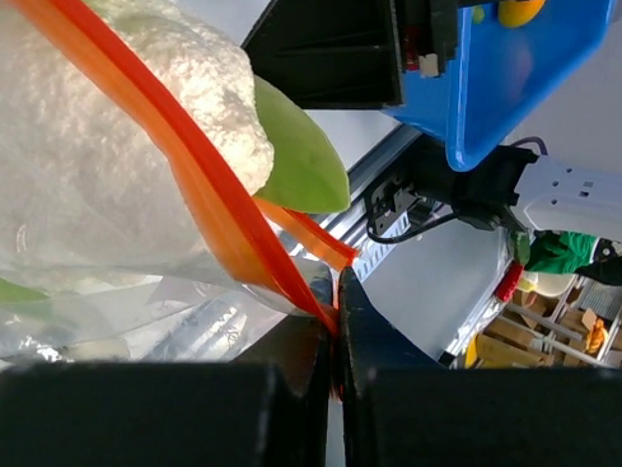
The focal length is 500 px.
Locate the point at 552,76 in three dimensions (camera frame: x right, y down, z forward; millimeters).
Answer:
(269, -175, 530)

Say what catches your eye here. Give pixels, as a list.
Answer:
- orange-red zipper [185, 150]

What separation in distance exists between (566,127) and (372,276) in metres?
0.428

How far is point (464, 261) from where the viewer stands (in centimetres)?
85.3

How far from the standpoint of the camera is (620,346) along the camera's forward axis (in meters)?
3.938

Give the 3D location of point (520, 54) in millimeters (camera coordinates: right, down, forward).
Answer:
(256, -219, 583)

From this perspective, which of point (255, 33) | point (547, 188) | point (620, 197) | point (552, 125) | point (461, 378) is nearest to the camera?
point (461, 378)

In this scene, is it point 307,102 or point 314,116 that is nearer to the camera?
point 307,102

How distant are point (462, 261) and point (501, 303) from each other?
1.024ft

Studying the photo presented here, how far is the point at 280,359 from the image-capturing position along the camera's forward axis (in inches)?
3.24

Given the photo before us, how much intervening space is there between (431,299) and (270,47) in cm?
66.5

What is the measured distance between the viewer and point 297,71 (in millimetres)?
193

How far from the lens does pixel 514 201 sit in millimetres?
481

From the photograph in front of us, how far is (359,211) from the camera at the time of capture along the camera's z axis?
535 millimetres

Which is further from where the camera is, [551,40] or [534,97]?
[551,40]

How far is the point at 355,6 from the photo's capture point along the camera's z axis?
0.174 meters

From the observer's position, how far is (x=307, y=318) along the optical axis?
0.340ft

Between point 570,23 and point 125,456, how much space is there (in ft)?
2.329
